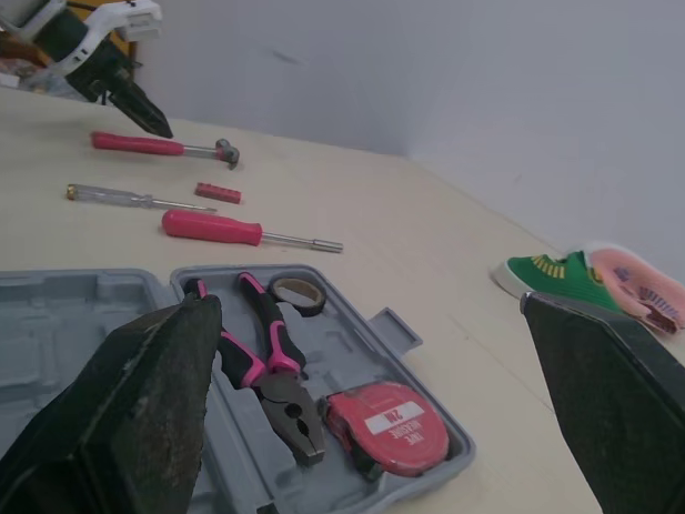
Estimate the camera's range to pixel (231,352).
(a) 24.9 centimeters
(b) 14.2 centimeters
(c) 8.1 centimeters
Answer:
(a)
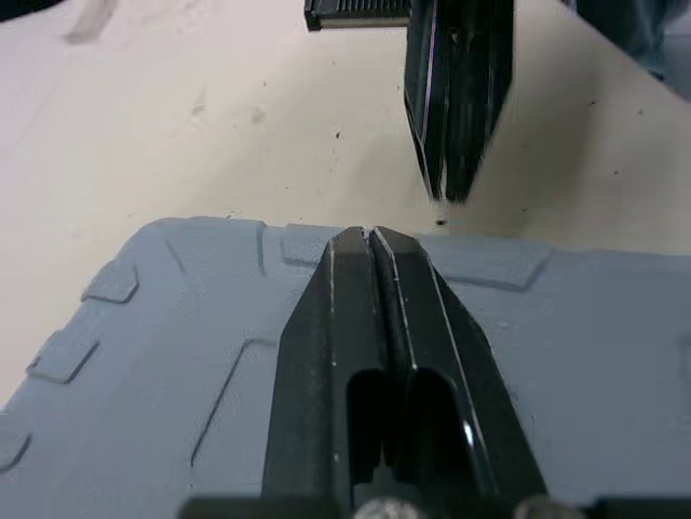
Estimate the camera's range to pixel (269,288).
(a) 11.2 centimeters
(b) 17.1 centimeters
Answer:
(a)
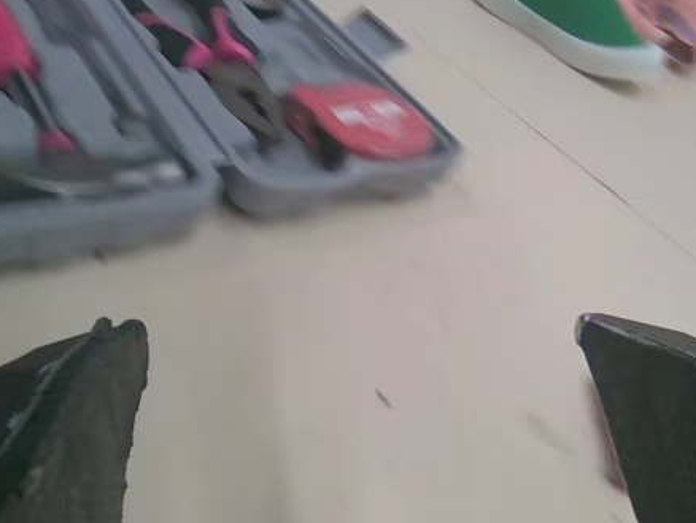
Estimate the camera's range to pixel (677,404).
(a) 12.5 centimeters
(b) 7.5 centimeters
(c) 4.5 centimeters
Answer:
(b)
